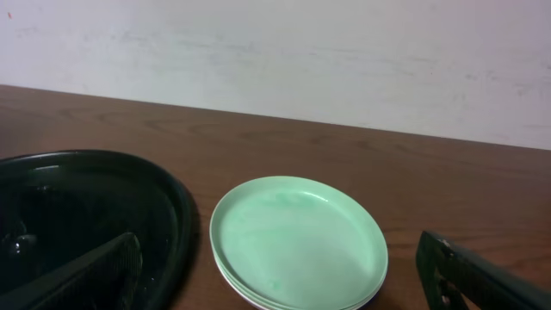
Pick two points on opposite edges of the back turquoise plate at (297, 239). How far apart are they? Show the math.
Actual size ~ 18.1 cm
Edges: (212, 242), (385, 242)
Size in pixels = 385 - 212 = 173 px
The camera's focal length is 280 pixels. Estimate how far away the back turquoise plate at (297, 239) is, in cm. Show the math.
Depth = focal length * actual size / size in pixels = 280 * 18.1 / 173 = 29.3 cm
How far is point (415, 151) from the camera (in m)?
0.528
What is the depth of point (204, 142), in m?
0.505
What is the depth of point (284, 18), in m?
0.520
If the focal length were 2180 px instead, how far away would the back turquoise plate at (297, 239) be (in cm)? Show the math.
Depth = focal length * actual size / size in pixels = 2180 * 18.1 / 173 = 228.1 cm
